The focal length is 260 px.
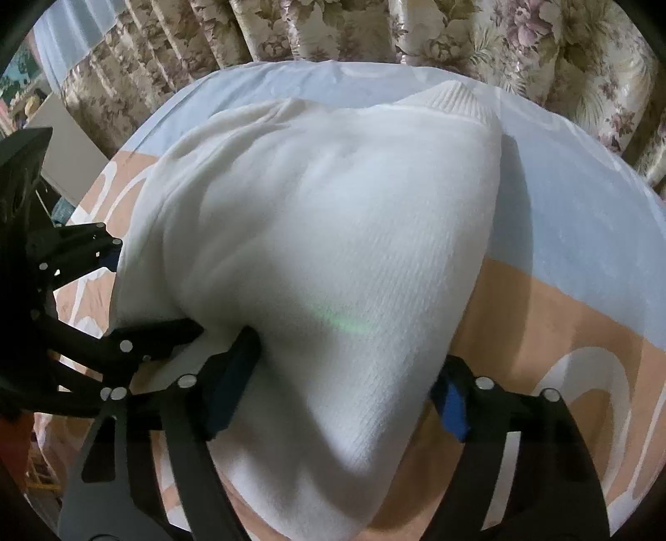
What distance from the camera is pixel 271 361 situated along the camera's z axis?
3.67 inches

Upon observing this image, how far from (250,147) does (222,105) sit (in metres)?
0.20

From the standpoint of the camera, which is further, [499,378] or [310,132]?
[310,132]

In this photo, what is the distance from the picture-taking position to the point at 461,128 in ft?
0.38

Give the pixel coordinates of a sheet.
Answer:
(583,232)

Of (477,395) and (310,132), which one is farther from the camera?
(310,132)

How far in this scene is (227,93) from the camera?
0.867ft

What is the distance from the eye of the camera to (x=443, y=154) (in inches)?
4.12

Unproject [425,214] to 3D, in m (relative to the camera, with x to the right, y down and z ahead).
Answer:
(0.033, -0.019, 0.088)

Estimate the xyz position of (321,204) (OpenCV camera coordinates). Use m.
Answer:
(-0.005, -0.025, 0.104)

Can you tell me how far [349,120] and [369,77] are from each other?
145 mm

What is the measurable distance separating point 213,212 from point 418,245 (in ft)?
0.30

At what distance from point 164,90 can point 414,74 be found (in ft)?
3.47

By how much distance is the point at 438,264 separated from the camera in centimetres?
8.1

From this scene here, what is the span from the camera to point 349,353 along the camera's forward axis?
0.257ft

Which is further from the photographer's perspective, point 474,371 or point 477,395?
point 474,371

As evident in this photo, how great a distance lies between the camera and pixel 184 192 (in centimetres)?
11.0

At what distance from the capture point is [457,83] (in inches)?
5.41
